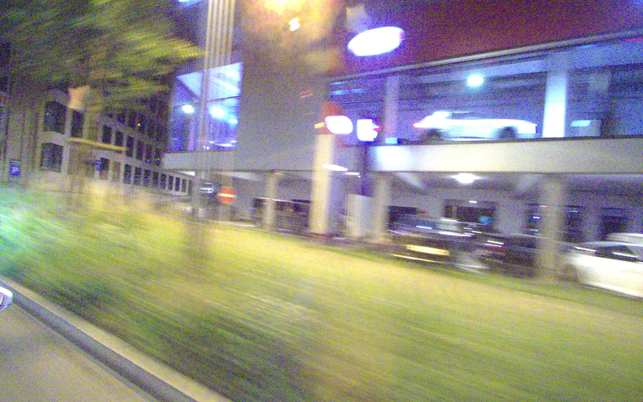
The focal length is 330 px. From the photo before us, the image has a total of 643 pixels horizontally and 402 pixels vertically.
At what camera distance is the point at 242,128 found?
1758 centimetres

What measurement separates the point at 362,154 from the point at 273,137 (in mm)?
6090

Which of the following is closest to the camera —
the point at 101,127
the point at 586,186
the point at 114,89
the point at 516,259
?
the point at 114,89

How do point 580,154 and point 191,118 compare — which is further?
point 191,118

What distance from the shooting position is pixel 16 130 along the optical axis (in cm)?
3132

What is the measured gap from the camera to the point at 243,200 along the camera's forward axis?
104ft

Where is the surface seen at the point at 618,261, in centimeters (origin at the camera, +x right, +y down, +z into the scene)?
(679, 115, 761)

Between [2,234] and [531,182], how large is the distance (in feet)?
52.3

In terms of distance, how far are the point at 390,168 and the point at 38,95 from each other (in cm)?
3322

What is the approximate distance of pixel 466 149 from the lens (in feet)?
38.8

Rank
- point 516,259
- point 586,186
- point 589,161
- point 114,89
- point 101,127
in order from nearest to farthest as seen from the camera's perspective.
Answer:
1. point 114,89
2. point 589,161
3. point 516,259
4. point 586,186
5. point 101,127

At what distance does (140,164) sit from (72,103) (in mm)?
14734

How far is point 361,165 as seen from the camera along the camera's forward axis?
12045 mm

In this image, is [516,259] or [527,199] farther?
[527,199]

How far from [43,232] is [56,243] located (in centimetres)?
53

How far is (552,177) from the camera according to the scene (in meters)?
10.8

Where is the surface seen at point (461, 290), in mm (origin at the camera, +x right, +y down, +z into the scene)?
(2650, 1467, 6291)

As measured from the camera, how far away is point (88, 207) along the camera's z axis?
6900 mm

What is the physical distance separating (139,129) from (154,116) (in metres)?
4.41

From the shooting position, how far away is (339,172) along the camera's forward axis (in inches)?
417

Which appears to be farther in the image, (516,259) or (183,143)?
(183,143)

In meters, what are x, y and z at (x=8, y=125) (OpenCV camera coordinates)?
(-30.76, -7.93, 32.33)

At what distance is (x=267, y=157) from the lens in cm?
1660
